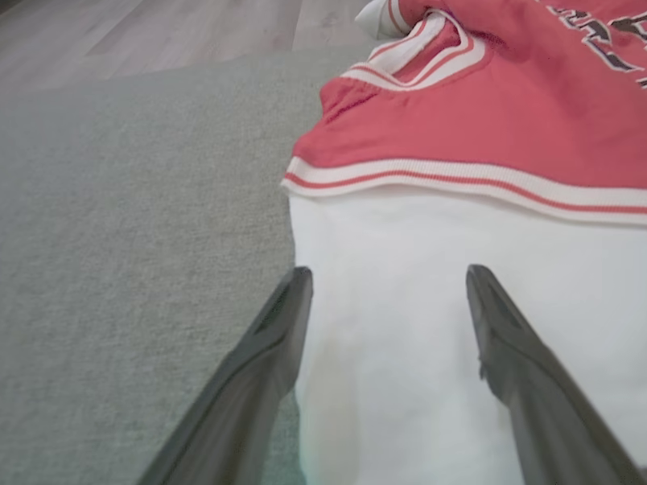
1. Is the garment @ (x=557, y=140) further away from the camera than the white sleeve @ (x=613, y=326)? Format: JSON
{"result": true}
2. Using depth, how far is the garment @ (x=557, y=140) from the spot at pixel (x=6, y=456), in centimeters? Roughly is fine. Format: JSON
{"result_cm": 21}
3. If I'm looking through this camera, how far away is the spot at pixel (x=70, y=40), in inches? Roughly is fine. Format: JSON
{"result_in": 62}
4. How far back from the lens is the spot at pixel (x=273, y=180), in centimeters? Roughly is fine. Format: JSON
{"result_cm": 17}
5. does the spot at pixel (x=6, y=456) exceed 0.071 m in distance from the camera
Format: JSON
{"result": true}
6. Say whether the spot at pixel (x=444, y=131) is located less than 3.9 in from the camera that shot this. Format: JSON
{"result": false}
